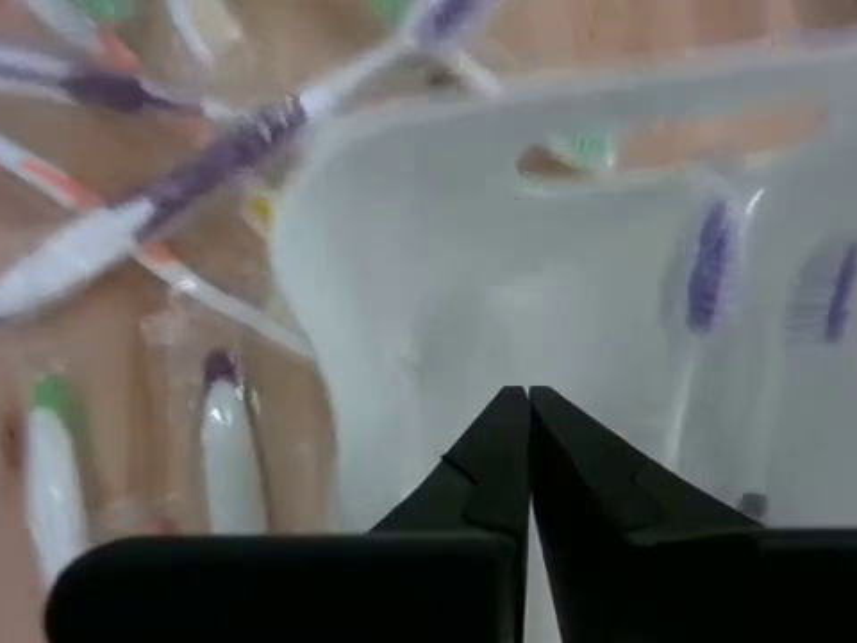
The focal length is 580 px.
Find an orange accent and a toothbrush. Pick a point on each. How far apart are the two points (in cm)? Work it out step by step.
Orange accent: at (83, 199), depth ≈ 17.8 cm
Toothbrush: at (232, 481), depth ≈ 15.3 cm
Gap across the image ≈ 9.8 cm
Depth gap = 17.8 - 15.3 = 2.5 cm
Total distance = √(gap across the image² + depth gap²) = √(9.8² + 2.5²) = 10.1 cm
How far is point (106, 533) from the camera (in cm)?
15.5
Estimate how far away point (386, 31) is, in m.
0.17
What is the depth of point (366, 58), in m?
0.16
